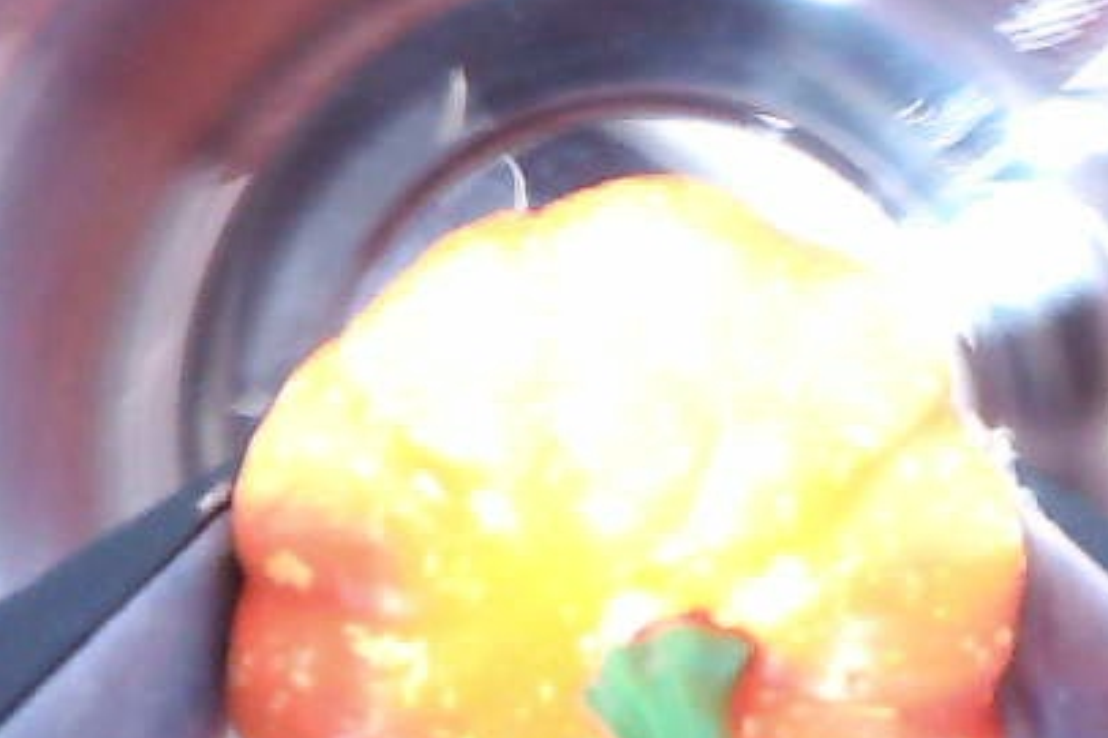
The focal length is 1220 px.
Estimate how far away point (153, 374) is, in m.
0.211
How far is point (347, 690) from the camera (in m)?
0.099
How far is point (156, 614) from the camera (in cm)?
9.7
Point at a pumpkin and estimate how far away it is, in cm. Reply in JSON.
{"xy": [627, 526], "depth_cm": 9.8}
